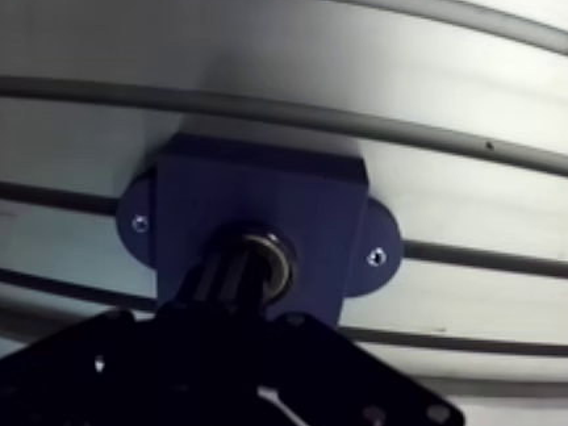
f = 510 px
Prompt: How far does the camera sit from point <409, 246>?
Response: About 21.5 centimeters

Prompt: Find the depth of point <278, 129>.
Response: About 19.0 centimeters

Prompt: what is distance of point <484, 239> to the camera
Response: About 20.5 centimeters

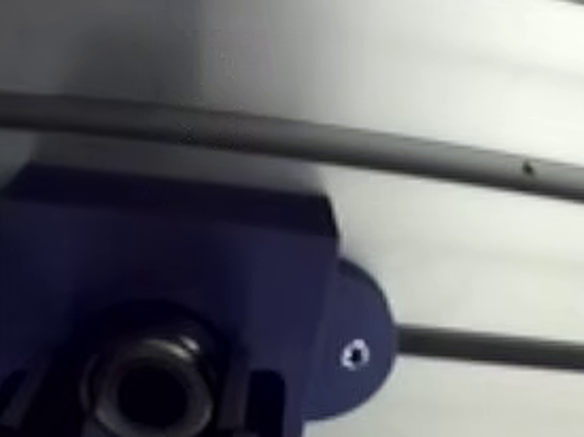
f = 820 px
Prompt: How far does the camera sit from point <219, 191>?
Response: About 18.8 centimeters

Prompt: Find the depth of point <234, 228>.
Response: About 17.4 centimeters

Prompt: what is distance of point <527, 15> to the camera
Response: About 18.2 centimeters

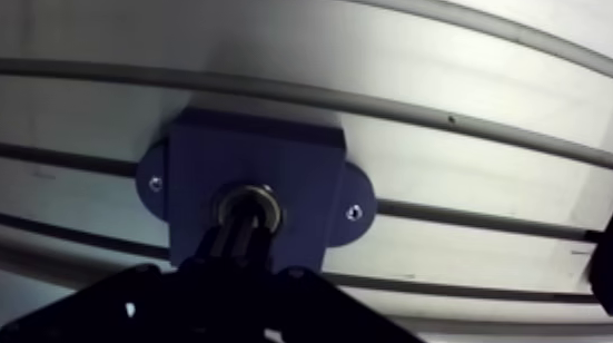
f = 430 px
Prompt: How far does the camera sit from point <432, 280>?
Response: About 23.2 centimeters

Prompt: Find the depth of point <266, 217>.
Response: About 18.1 centimeters

Prompt: what is distance of point <525, 39> to the camera
Response: About 18.0 centimeters

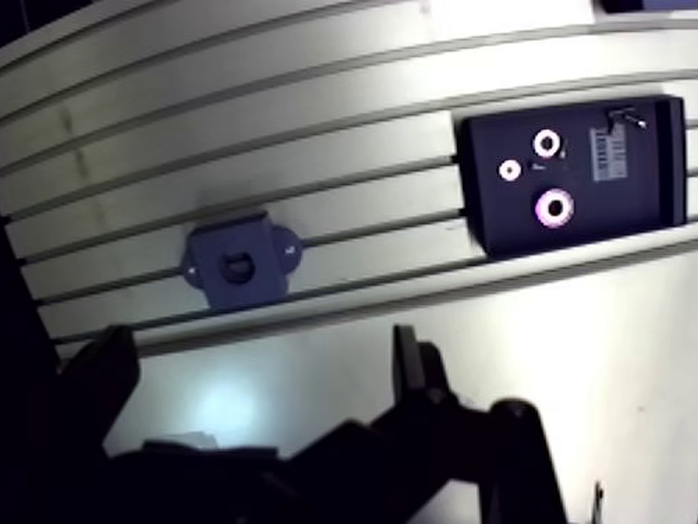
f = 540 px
Prompt: How far does the camera sit from point <655, 82>?
Response: About 42.5 centimeters

Prompt: Find the depth of point <609, 145>.
Response: About 44.2 centimeters

Prompt: what is distance of point <520, 262> to the camera
Response: About 49.3 centimeters

